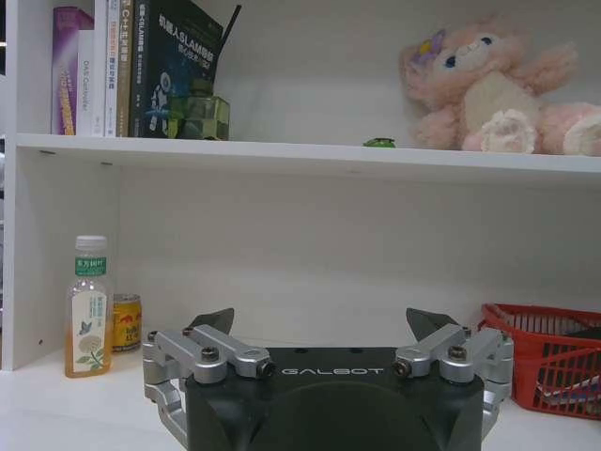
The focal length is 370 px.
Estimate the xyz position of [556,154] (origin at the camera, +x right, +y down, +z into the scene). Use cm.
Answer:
(34.9, -10.3, 50.0)

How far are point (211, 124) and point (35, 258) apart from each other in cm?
34.1

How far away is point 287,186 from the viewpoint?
0.71 m

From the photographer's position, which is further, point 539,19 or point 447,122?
point 539,19

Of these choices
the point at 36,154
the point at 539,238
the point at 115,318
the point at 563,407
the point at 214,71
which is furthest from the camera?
the point at 214,71

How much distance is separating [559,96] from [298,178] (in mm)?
482

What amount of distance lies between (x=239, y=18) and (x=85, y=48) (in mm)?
289

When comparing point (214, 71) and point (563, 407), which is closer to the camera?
point (563, 407)

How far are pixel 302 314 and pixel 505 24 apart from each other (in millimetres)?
606

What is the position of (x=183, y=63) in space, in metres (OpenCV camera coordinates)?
(-0.200, -0.284, 0.627)

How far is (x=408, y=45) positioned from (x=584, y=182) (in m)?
0.37

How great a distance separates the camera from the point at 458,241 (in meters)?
0.68

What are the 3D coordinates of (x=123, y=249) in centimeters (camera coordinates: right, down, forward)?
(-36.8, 4.0, 76.5)

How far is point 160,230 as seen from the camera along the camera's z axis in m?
0.75

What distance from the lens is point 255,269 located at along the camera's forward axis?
728mm

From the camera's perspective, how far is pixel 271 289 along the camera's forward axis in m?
0.72

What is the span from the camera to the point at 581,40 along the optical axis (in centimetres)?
63.2

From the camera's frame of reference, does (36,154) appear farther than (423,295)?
No

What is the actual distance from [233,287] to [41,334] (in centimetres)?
32.1

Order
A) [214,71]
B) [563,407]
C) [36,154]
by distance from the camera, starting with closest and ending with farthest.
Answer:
[563,407] → [36,154] → [214,71]

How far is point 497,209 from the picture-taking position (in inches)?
26.18

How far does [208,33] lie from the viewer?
2.211ft

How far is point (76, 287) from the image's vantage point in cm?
52.8
